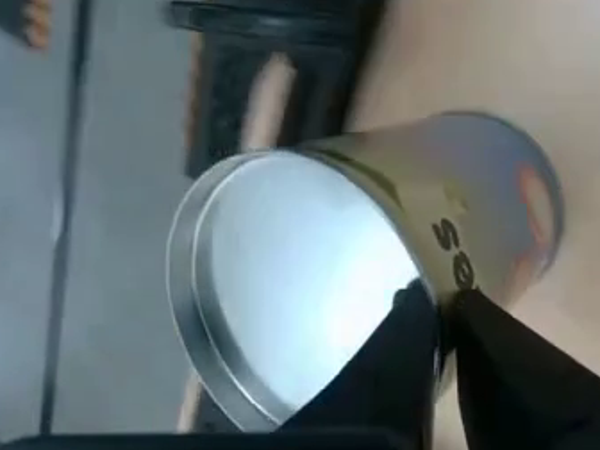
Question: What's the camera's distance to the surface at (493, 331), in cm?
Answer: About 8.3cm.

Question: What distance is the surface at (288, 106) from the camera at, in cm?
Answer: Looks like 19.6cm.

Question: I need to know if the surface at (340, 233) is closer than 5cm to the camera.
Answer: no

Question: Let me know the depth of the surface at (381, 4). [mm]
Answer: 183mm from the camera.

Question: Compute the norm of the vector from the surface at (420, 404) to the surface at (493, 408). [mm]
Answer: About 16mm apart.

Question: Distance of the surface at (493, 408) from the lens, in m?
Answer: The depth is 0.073m.

